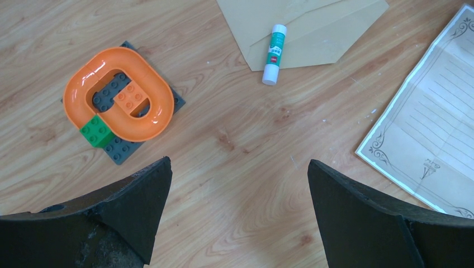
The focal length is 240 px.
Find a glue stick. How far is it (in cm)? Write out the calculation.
Location: (279, 33)
Edge pixels: (268, 85), (280, 25)
Size in the image = √((280 − 268)² + (85 − 25)²) = 61 px
Physical size ≈ 8.5 cm
Depth = focal length × physical size ÷ size in the image = 240 × 8.5 ÷ 61 = 33.4 cm
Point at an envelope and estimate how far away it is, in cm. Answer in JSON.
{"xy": [326, 23], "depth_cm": 34.7}
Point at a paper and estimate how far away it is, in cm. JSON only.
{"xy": [417, 146], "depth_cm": 32.6}
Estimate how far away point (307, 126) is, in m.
0.334
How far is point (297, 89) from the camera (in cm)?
34.1
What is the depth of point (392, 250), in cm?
6.7
